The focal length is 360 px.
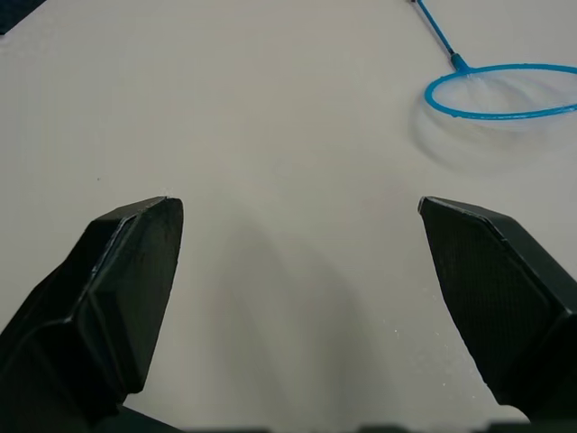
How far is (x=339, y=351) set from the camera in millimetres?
109

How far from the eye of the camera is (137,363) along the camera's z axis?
68 mm

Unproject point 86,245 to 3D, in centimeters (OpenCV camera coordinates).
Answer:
(-3.6, 0.5, 6.3)

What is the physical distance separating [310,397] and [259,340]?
2.4 centimetres

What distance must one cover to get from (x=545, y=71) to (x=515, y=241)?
14.2cm

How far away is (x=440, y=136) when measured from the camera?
151 mm

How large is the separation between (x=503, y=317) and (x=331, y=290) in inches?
2.46

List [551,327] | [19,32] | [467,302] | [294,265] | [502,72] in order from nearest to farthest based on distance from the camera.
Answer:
[551,327], [467,302], [294,265], [502,72], [19,32]

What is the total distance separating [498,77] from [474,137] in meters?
0.039

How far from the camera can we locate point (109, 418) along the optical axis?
2.49 inches

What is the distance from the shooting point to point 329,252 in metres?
0.128

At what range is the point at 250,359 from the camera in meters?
0.113

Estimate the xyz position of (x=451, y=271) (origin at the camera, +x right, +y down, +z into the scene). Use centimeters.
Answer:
(3.9, 1.3, 8.3)

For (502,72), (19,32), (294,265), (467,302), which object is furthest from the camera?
(19,32)

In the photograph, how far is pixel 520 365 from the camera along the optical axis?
6.1cm

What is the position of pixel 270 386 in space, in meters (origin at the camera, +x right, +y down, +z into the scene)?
(-0.005, 0.053, 0.109)

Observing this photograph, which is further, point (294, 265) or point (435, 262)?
point (294, 265)

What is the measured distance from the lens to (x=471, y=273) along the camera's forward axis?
0.244 ft

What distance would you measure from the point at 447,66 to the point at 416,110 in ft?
0.109

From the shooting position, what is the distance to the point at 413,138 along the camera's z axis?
0.151 metres

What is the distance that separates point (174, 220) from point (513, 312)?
0.079 meters

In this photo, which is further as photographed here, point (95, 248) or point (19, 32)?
point (19, 32)

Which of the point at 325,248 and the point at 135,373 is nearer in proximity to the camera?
the point at 135,373
